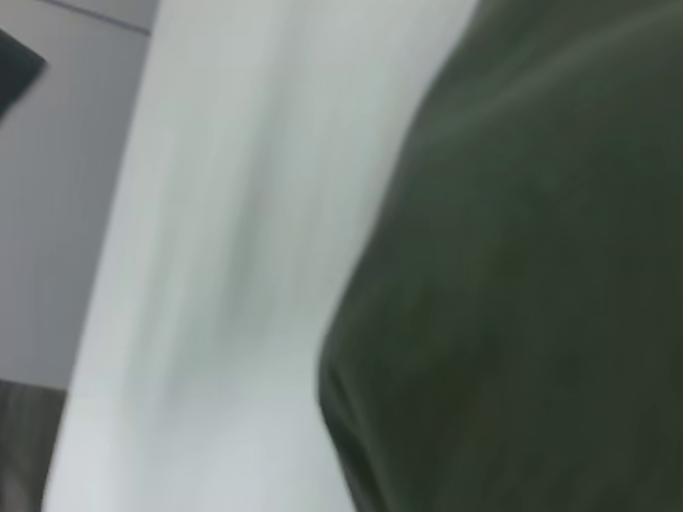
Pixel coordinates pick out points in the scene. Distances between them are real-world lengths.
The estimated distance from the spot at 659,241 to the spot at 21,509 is 127.8 in.
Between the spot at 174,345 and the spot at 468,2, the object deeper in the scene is the spot at 174,345.
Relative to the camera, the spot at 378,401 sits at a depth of 14.3 in.
